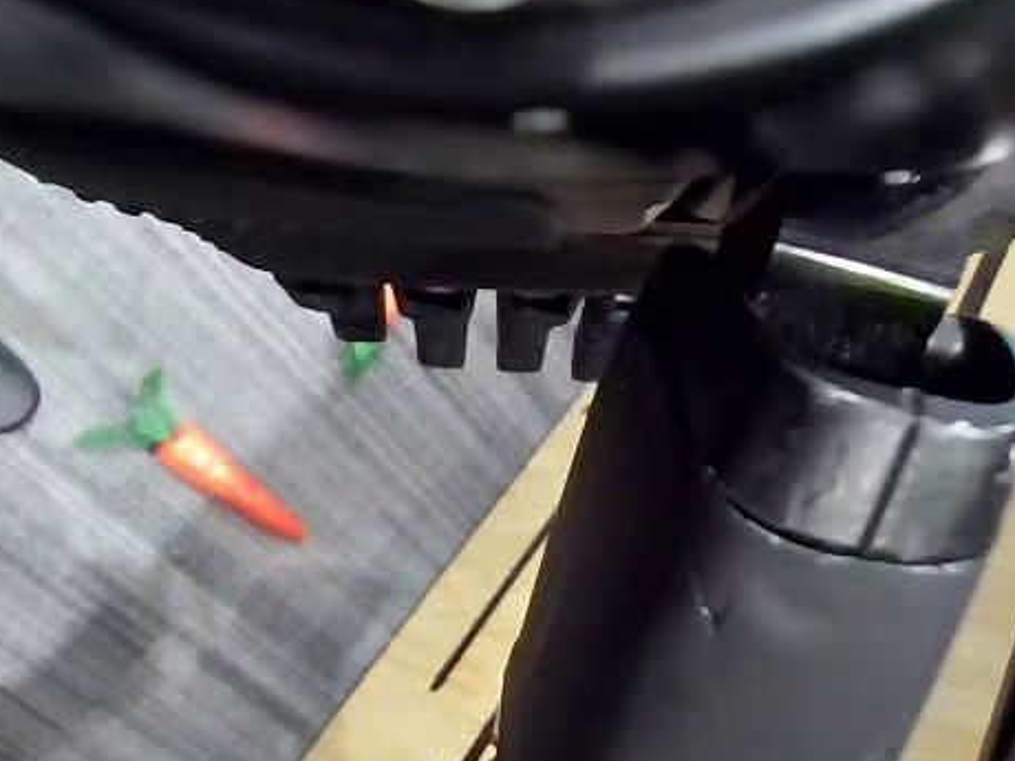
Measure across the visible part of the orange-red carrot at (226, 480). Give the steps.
True size ≈ 15.0 cm
Edges: (171, 439), (303, 538)
Size in pixels = √((303 − 171)² + (538 − 439)²) = 165 px
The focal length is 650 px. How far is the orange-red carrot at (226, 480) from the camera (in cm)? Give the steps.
Distance from the camera = focal length × true size / size in pixels = 650 × 15.0 / 165 = 59.1 cm
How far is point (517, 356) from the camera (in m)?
0.14
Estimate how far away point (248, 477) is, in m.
0.62
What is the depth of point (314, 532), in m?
0.66
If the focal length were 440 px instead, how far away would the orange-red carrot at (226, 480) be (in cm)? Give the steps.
Distance from the camera = focal length × true size / size in pixels = 440 × 15.0 / 165 = 40.0 cm
